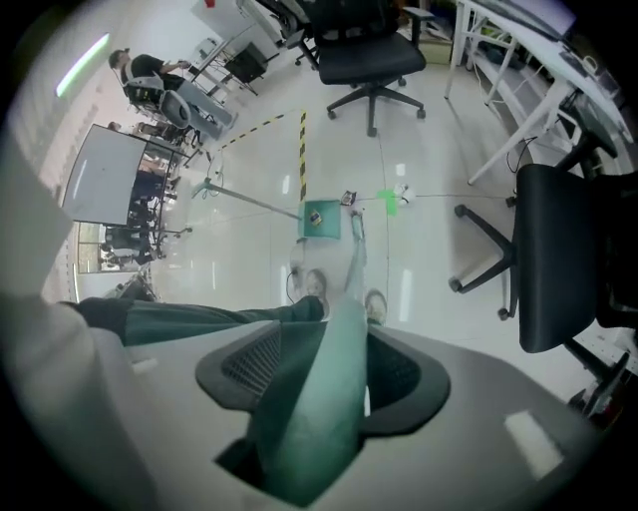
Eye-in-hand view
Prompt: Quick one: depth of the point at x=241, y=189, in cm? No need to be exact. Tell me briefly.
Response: The point at x=241, y=189 lies at roughly 127 centimeters from the camera.

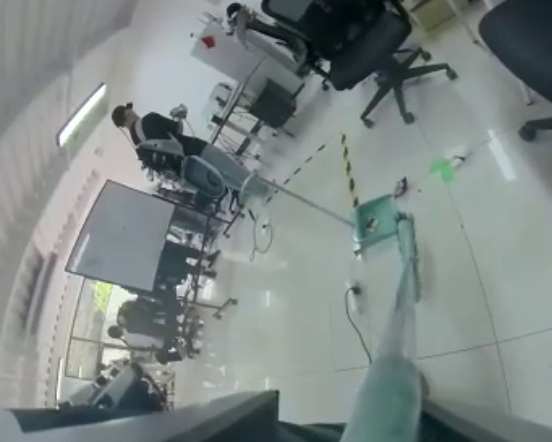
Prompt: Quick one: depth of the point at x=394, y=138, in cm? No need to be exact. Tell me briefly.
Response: The point at x=394, y=138 lies at roughly 138 centimeters from the camera.

